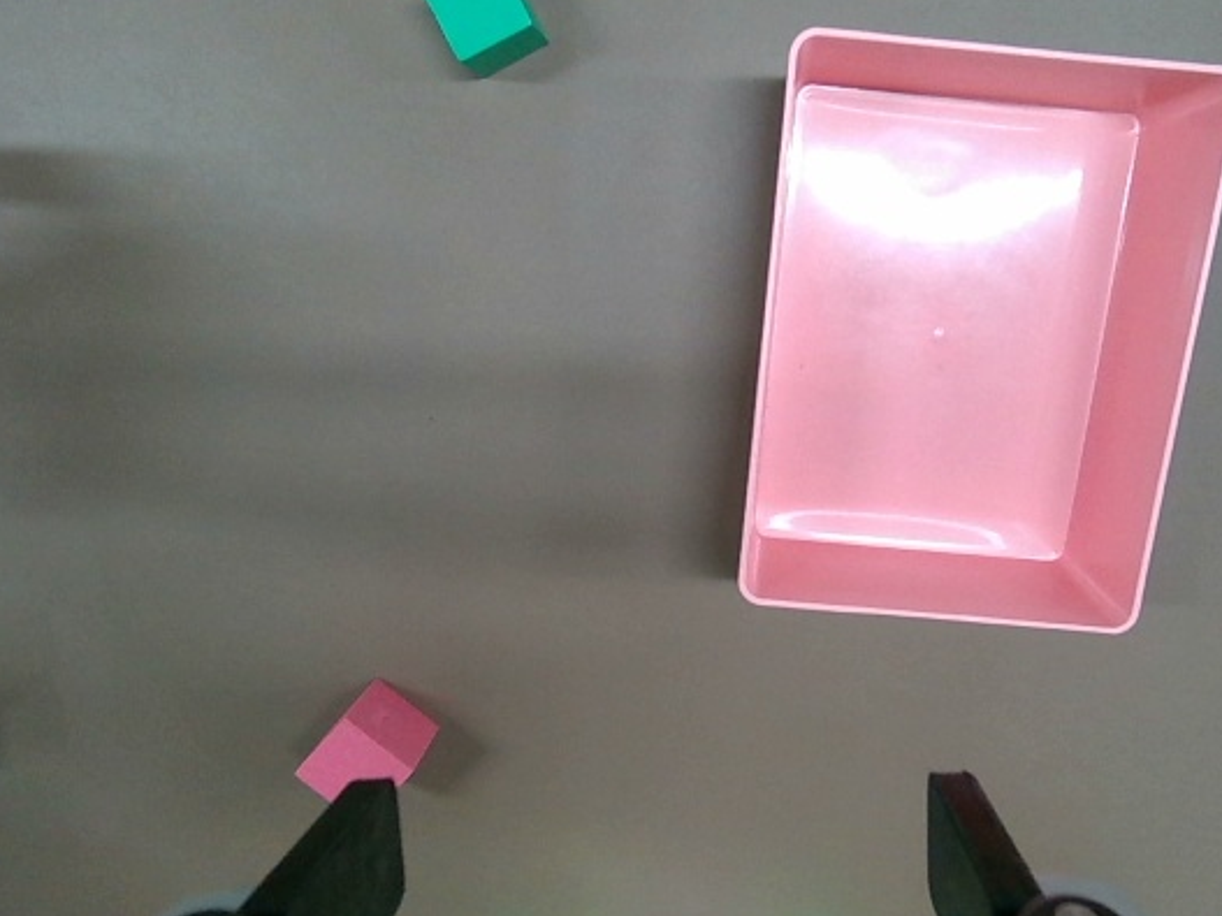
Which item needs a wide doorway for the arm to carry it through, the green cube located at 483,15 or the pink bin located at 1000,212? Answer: the pink bin
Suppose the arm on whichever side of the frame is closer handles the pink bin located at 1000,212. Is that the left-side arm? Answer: no
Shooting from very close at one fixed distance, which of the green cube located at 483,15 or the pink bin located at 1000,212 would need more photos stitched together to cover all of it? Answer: the pink bin
